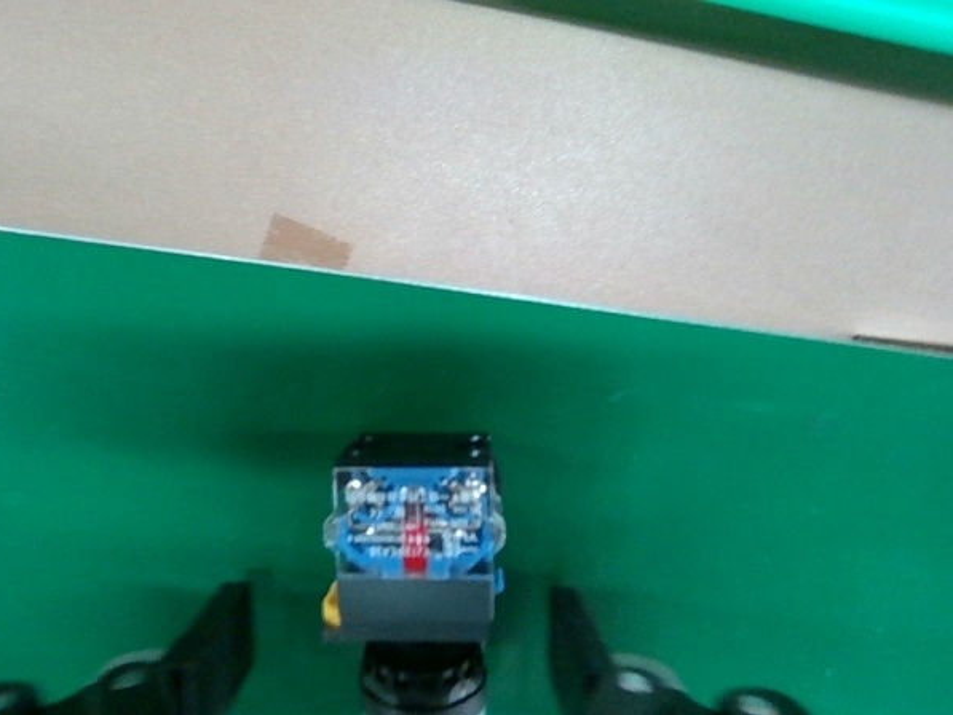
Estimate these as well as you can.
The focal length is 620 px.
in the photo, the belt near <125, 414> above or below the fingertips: above
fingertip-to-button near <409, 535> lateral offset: 0.3 centimeters to the right
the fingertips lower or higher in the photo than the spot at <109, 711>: higher
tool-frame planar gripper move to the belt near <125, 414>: 6.7 centimeters to the left, 5.4 centimeters up
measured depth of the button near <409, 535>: 11.9 centimeters
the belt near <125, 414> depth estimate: 14.8 centimeters
